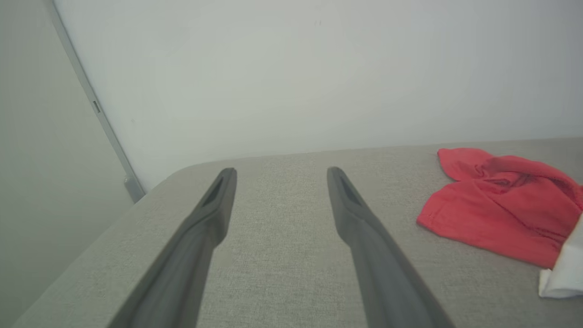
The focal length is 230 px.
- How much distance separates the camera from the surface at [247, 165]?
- 19.5in
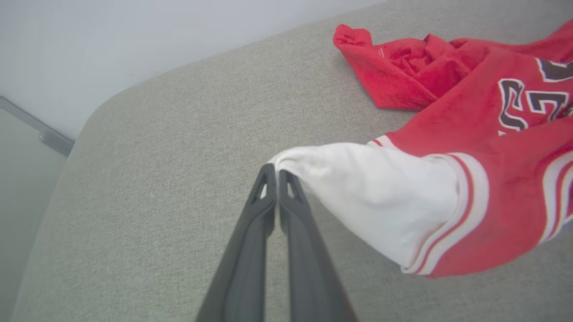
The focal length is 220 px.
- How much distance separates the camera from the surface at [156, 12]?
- 18.4in
